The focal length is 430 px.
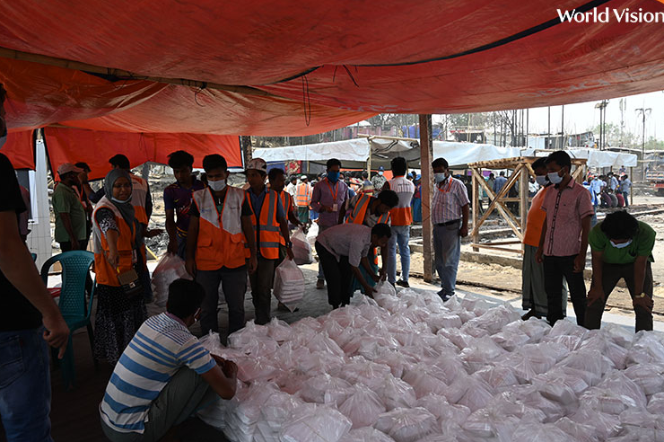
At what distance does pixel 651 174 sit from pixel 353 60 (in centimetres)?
4367

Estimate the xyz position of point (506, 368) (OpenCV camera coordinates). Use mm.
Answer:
(1042, 881, 2579)

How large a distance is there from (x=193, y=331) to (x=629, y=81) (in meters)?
4.56

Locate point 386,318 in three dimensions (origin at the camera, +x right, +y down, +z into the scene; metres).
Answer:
(0.44, 0.80, 3.55)

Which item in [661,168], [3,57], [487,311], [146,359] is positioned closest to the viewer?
[146,359]

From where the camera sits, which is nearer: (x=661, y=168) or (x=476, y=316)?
(x=476, y=316)

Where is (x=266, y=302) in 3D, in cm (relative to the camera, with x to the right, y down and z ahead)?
(-64, 79, 424)

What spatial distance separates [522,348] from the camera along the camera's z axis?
291cm

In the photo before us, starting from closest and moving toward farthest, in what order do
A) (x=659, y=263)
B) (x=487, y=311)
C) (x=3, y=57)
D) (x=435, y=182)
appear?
(x=3, y=57) < (x=487, y=311) < (x=435, y=182) < (x=659, y=263)

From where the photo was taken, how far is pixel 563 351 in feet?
9.32

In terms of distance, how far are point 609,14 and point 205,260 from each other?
3055 millimetres

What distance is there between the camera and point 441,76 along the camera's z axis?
3.63 meters

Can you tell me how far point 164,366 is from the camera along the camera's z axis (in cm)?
203

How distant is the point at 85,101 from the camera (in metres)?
3.65

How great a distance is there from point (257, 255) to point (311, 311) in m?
1.11

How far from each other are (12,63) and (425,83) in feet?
10.2

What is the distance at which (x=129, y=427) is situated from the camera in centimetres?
205

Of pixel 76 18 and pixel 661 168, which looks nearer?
pixel 76 18

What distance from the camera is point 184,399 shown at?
214 cm

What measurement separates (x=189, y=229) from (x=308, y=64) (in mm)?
1516

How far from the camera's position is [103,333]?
3.22 meters

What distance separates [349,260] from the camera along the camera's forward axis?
157 inches

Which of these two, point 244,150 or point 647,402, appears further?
point 244,150
